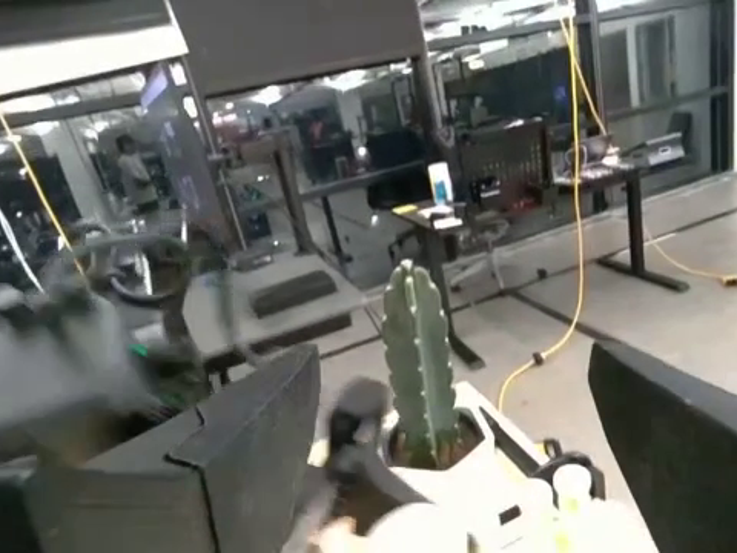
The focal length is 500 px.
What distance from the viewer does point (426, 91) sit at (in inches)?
139.98

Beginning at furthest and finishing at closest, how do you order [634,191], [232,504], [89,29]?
[89,29], [634,191], [232,504]

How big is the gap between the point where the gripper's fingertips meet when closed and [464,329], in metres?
2.829

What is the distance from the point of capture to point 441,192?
265.3 centimetres

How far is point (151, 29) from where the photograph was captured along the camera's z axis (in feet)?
10.663

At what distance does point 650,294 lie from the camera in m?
2.710

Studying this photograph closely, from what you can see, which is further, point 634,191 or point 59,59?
point 59,59

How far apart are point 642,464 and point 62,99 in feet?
12.794

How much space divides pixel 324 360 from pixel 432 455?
95.99 inches

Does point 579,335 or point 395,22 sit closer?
point 579,335

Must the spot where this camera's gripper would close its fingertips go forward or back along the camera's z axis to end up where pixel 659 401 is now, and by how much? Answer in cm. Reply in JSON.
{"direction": "back", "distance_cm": 3.1}

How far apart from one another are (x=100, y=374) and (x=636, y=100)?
4834mm

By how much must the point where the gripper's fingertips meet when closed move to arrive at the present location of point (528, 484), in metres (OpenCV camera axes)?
(0.102, 0.141, 0.262)

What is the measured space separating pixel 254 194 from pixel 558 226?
92.08 inches

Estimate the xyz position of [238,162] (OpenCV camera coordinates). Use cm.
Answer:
(-84.2, -75.3, 335.4)

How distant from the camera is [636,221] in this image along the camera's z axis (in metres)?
2.884

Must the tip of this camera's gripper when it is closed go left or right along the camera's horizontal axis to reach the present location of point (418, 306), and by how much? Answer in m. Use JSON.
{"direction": "right", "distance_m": 0.027}

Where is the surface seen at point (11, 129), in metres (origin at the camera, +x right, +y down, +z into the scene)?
(-2.142, -0.886, 3.186)

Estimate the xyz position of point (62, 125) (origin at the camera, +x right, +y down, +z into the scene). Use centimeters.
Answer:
(-191.7, -95.3, 329.5)

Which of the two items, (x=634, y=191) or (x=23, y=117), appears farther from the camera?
(x=23, y=117)

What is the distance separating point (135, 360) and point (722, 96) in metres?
5.425

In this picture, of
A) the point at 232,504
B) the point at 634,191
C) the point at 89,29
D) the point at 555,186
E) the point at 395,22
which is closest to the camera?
the point at 232,504

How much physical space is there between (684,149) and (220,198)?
2477 millimetres

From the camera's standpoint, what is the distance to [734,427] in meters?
0.062

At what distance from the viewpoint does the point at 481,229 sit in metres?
2.381

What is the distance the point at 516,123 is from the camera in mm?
2256

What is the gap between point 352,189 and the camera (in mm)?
3698
